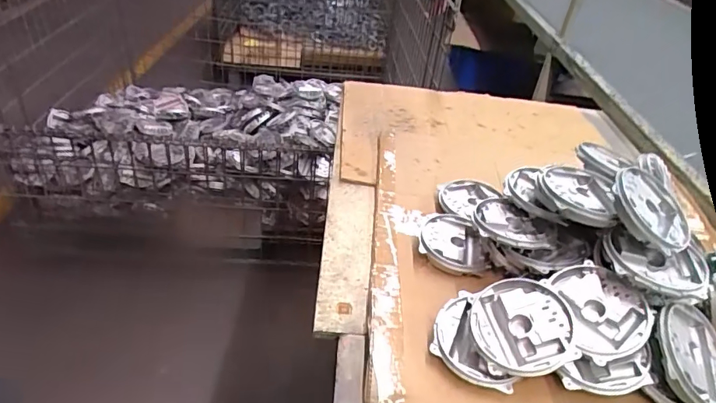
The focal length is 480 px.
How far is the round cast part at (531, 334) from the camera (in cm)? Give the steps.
Opposite edges: (469, 327), (574, 327)
Real size ≈ 11.6 cm
Size in the image = 574 - 469 = 105 px
Depth = focal length × real size / size in the image = 480 × 11.6 / 105 = 53.0 cm
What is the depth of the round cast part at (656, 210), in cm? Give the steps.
Opposite edges: (616, 173), (687, 247)
Real size ≈ 12.2 cm
Size in the image = √((687 - 616)² + (247 - 173)²) = 103 px
Depth = focal length × real size / size in the image = 480 × 12.2 / 103 = 56.9 cm
